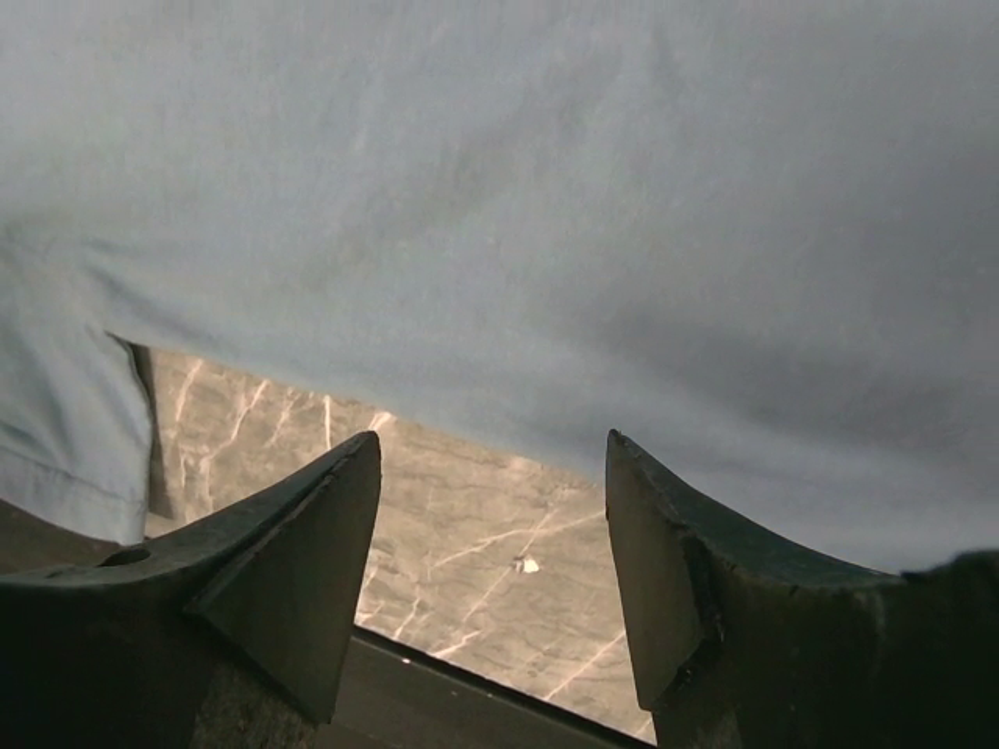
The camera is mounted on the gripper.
What is the distance that the fingertips are from the cloth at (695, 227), in cm?
9 cm
